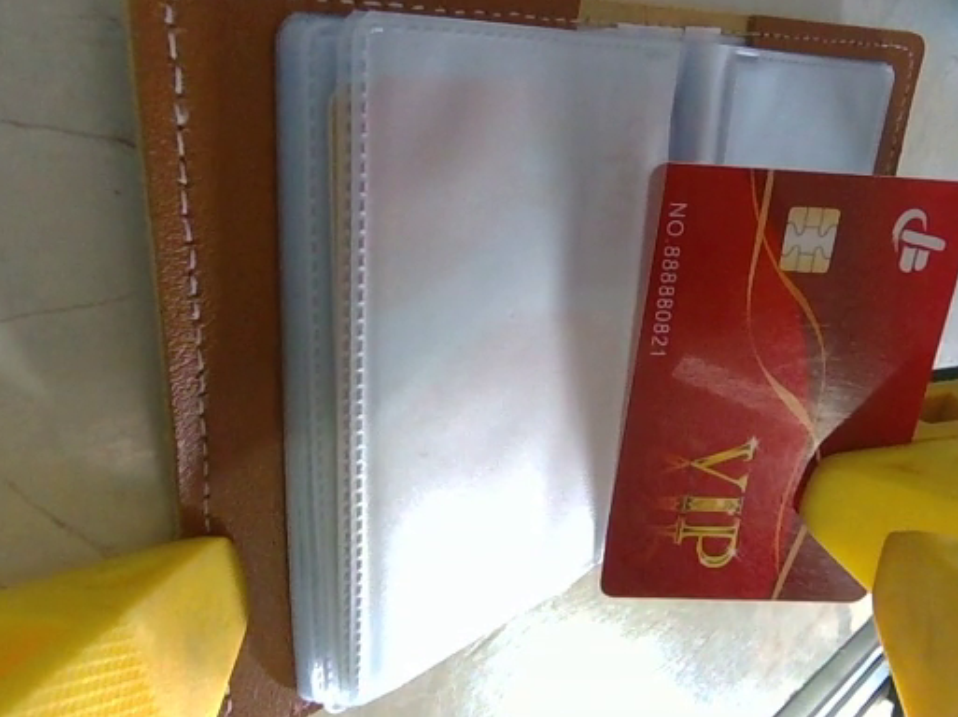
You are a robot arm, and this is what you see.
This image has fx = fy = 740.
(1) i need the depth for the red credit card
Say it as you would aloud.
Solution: twelve centimetres
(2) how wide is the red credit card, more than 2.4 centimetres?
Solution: yes
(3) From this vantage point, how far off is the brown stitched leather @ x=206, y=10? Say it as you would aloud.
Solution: seven centimetres
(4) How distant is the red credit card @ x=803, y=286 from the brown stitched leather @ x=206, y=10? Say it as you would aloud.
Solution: nine centimetres
